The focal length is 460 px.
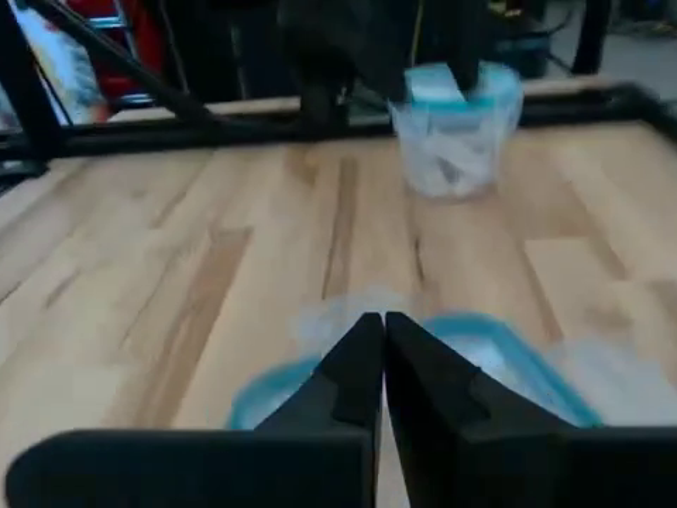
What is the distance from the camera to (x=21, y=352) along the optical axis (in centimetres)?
29.8

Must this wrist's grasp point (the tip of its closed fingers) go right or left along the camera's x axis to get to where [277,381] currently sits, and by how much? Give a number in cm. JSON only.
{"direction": "left", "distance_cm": 4.6}

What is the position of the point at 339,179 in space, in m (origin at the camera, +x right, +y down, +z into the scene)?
(0.001, -0.074, 0.461)

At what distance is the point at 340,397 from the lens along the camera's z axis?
0.065m

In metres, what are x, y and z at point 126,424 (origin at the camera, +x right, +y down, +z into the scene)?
(-0.113, 0.090, 0.243)

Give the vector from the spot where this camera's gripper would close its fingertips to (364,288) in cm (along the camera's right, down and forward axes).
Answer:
(0.6, 0.5, 20.6)

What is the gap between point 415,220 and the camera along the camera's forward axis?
382 mm

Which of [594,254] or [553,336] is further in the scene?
[594,254]

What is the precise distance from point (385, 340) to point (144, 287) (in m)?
0.298

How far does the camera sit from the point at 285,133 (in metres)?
0.550

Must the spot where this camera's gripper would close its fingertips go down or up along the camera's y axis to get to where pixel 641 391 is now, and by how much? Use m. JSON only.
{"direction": "down", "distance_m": 0.049}

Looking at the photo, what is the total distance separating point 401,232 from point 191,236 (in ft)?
0.594

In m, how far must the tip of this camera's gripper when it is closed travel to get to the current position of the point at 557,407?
0.159

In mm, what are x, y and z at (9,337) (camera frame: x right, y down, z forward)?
(-225, 57, 312)

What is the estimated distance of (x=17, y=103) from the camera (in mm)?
552

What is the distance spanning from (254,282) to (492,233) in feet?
0.609

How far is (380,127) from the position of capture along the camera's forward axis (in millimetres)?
533

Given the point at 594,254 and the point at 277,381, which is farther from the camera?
the point at 594,254

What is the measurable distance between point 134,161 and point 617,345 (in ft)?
1.765

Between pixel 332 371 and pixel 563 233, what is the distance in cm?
32.1

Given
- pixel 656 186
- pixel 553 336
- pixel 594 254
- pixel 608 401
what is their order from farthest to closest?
pixel 656 186
pixel 594 254
pixel 553 336
pixel 608 401

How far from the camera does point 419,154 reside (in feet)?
1.256

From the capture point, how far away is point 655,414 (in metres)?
0.213

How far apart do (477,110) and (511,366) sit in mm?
198

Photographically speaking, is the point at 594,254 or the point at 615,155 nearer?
the point at 594,254

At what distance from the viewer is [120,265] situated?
37.3 centimetres

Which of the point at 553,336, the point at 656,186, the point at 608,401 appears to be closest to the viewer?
the point at 608,401
